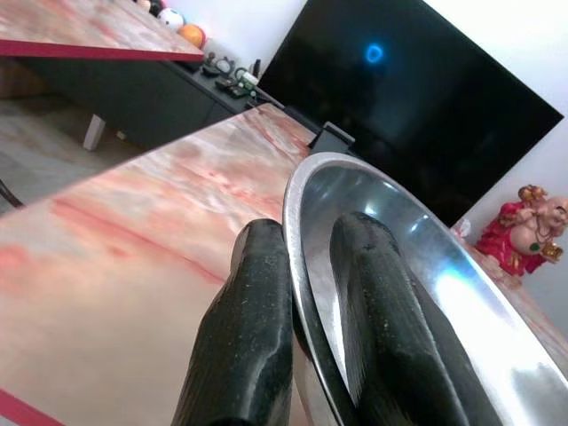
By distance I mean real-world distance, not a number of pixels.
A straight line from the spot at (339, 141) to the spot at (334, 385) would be 71cm long.
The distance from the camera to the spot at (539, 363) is 19cm.
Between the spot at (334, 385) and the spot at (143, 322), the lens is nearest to the spot at (334, 385).
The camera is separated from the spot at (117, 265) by 23cm.
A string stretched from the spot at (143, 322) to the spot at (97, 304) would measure 3cm.
